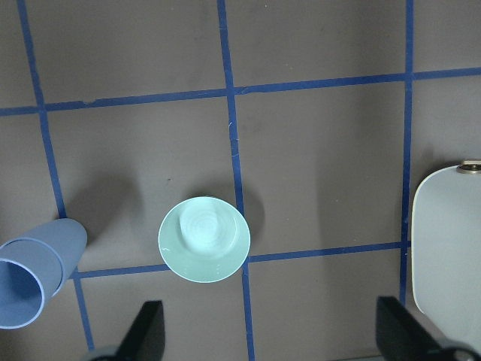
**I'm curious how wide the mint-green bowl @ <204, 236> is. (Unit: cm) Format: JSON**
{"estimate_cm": 11.8}

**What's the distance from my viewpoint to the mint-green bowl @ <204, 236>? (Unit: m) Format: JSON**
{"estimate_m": 0.493}

